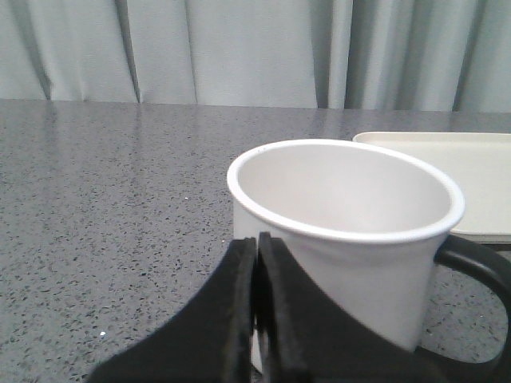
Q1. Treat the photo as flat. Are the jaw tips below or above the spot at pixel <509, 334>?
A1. Above

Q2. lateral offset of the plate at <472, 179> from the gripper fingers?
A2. Right by 20.7cm

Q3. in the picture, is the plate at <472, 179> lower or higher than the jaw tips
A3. Higher

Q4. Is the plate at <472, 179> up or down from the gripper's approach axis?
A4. Down

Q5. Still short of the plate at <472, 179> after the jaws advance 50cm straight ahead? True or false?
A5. False

